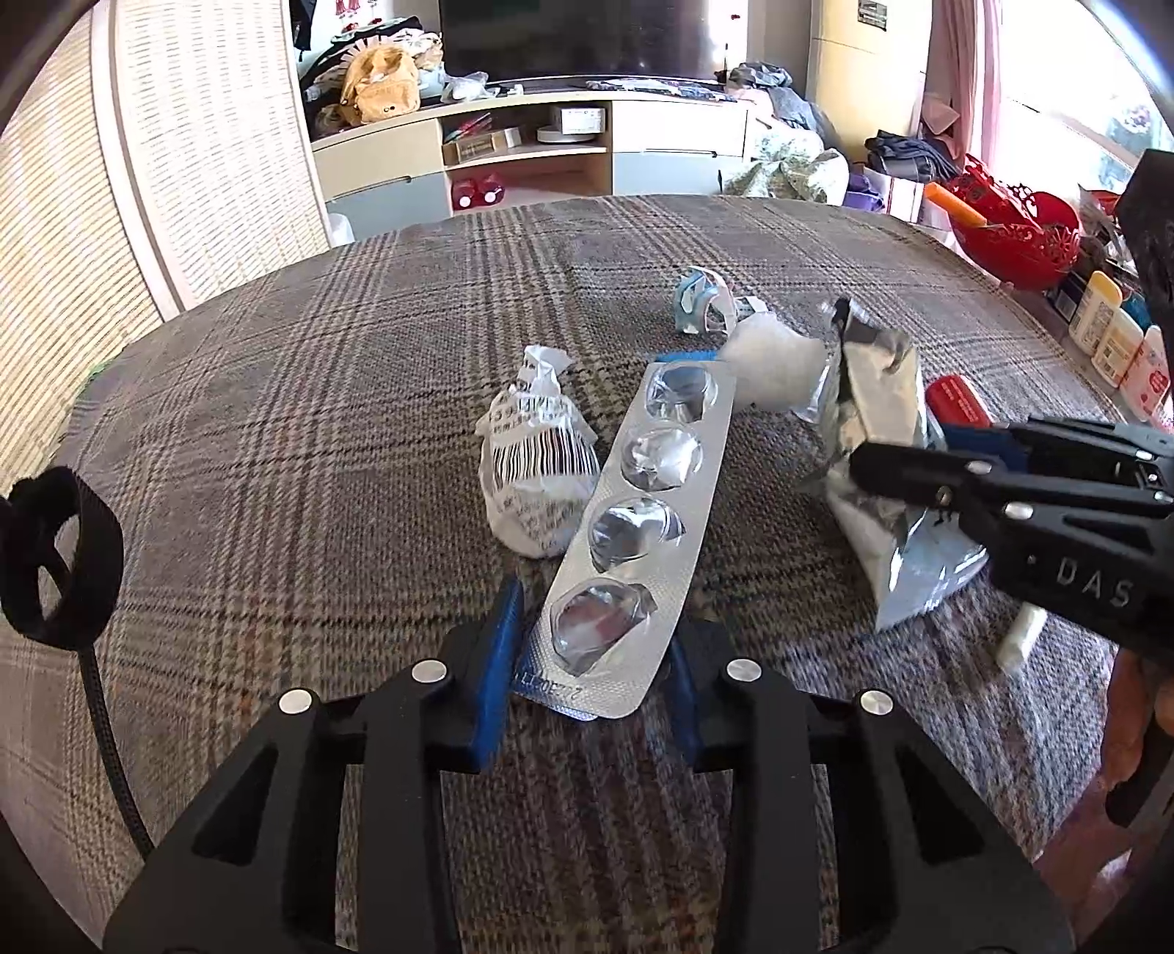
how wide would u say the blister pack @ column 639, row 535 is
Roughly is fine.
My estimate is 3 centimetres.
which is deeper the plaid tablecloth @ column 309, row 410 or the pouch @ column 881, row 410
The plaid tablecloth sits farther back.
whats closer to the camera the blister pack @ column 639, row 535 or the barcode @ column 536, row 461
The blister pack is nearer.
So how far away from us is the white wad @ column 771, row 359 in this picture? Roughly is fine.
The white wad @ column 771, row 359 sits about 14 centimetres away.
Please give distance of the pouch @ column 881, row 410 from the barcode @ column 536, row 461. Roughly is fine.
I'd say 11 centimetres.
